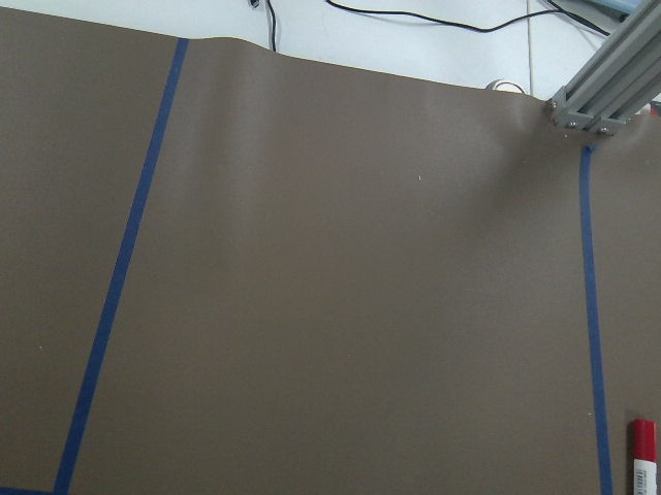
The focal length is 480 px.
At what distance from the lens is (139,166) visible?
411 millimetres

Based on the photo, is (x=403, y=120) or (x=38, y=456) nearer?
(x=38, y=456)

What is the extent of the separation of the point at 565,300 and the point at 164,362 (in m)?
0.34

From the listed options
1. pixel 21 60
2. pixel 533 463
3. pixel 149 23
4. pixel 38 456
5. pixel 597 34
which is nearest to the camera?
pixel 38 456

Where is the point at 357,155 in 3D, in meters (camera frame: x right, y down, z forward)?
(0.025, -0.087, 0.440)

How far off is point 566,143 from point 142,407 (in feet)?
1.46

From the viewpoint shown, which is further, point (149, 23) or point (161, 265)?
point (149, 23)

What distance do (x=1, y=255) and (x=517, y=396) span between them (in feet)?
1.39

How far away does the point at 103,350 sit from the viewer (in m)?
0.36

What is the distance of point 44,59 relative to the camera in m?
0.43

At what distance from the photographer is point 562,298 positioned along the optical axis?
16.48 inches

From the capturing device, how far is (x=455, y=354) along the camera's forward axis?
39.2cm

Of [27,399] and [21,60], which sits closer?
[27,399]

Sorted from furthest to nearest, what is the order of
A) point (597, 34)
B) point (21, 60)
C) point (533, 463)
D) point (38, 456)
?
point (597, 34) > point (21, 60) > point (533, 463) > point (38, 456)

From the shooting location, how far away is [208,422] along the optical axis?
0.35 m

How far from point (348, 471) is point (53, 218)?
30.6 cm

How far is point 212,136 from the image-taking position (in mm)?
428

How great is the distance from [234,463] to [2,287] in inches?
8.75

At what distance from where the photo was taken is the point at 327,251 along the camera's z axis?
407 millimetres

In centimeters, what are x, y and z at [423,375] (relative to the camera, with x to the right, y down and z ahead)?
(7.5, 10.1, 38.3)

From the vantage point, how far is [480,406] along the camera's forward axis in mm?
380

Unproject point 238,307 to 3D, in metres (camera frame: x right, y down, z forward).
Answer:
(-0.074, 0.047, 0.382)

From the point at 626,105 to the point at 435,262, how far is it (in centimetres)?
23.1
